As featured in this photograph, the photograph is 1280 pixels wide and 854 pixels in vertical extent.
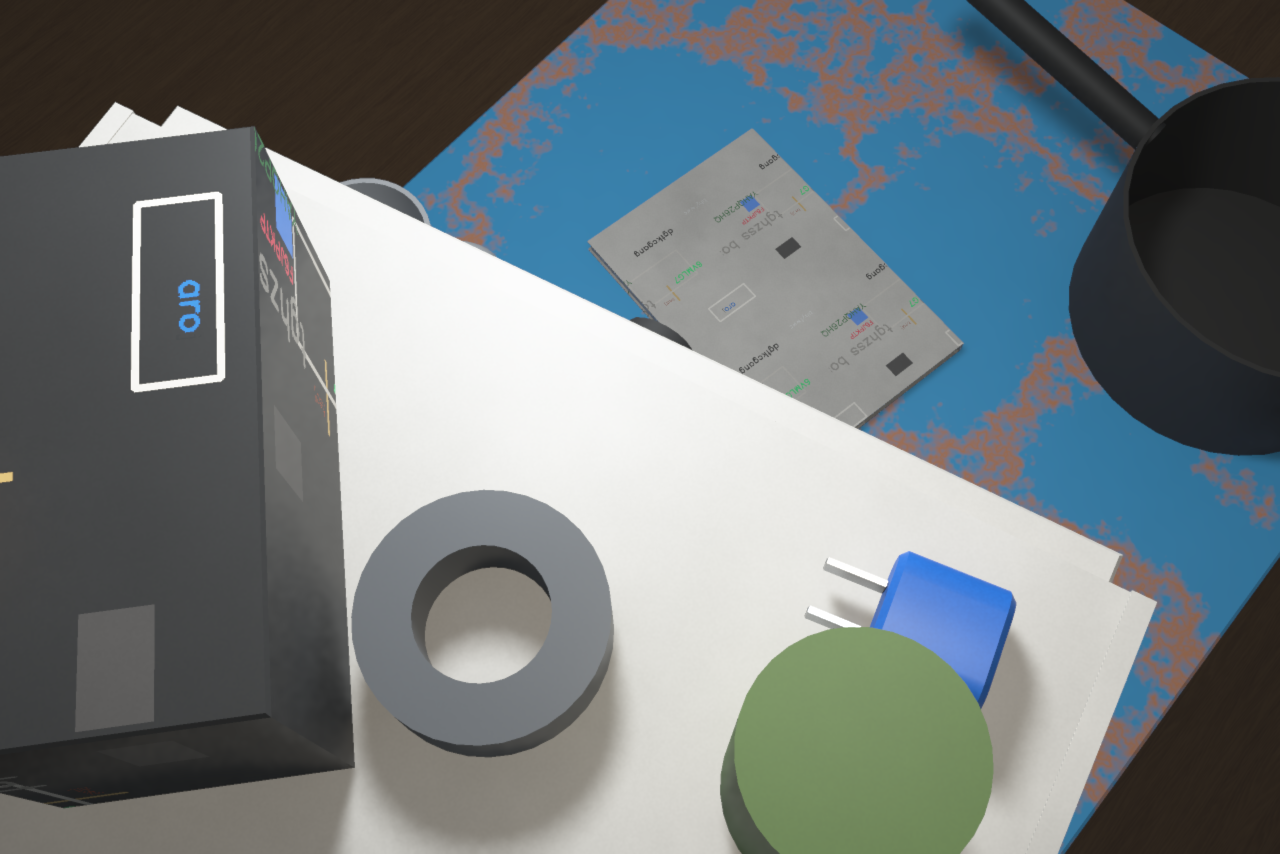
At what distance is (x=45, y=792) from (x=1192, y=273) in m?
0.77

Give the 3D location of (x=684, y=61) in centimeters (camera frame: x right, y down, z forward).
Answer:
(3.2, -25.9, 91.7)

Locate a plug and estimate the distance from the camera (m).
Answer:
[937,614], 0.292 m

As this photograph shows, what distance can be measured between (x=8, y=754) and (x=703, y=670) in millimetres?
149

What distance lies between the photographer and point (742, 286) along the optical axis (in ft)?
2.75

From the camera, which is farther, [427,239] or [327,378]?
[427,239]

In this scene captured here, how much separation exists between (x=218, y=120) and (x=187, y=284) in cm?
164.5

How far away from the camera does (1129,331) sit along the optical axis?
75.7 centimetres

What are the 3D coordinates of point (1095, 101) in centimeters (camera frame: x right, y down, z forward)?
(26.9, -19.2, 76.4)

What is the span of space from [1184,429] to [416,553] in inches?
24.48

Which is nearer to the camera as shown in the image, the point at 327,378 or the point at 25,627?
the point at 25,627

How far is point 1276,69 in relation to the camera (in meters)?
1.80

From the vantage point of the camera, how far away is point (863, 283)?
2.746ft

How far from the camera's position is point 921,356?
817 millimetres

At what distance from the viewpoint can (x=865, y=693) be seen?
9.73 inches

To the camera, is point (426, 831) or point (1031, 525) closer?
point (426, 831)

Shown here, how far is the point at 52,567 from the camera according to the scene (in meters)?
0.24

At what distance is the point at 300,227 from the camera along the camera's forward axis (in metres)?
0.32
